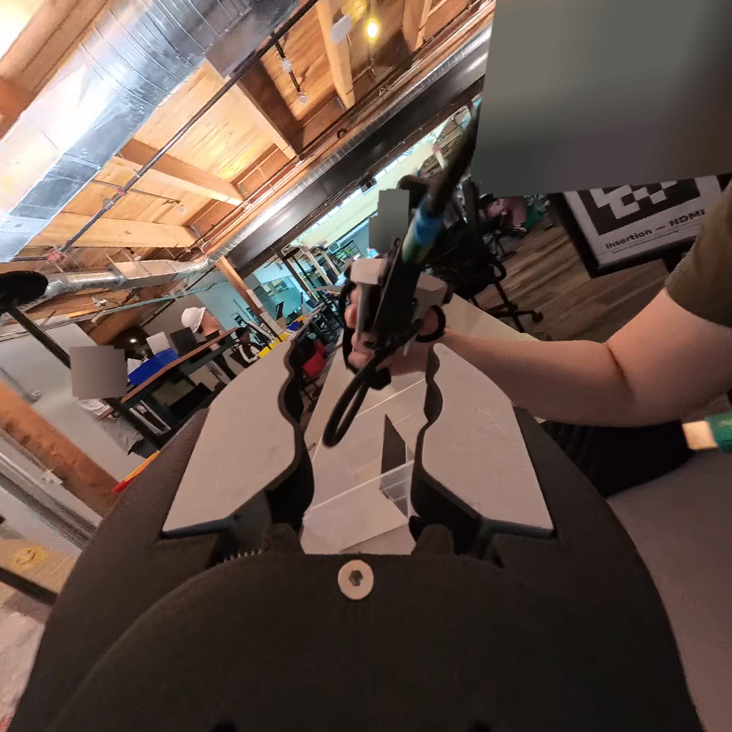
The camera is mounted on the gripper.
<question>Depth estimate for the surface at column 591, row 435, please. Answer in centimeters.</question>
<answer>about 37.0 cm</answer>
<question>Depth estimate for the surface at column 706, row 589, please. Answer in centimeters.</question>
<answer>about 23.0 cm</answer>
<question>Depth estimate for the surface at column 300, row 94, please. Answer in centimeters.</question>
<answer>about 421.4 cm</answer>
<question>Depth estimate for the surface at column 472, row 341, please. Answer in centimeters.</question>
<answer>about 32.3 cm</answer>
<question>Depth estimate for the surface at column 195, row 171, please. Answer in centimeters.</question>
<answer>about 433.5 cm</answer>
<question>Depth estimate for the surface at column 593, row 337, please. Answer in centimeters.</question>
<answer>about 169.4 cm</answer>
